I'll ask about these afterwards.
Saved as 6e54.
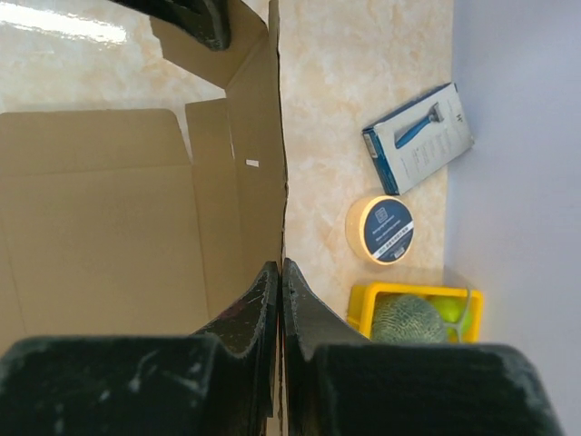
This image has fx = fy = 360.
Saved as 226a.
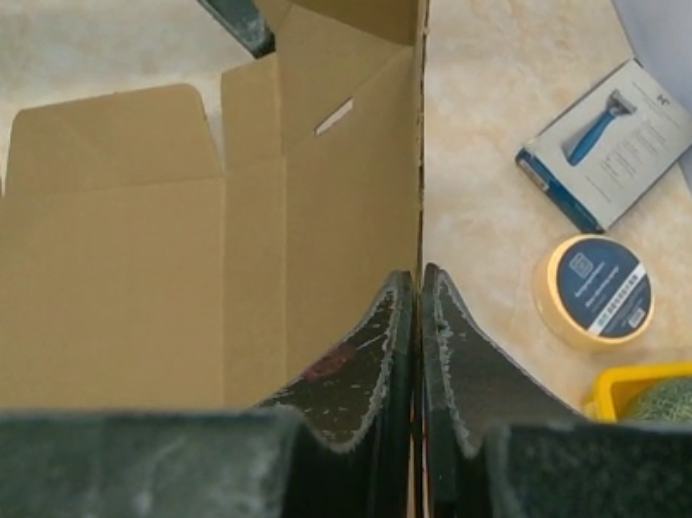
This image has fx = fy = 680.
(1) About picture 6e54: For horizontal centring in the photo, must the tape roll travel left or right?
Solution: left
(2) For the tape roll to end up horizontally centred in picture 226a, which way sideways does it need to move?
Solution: left
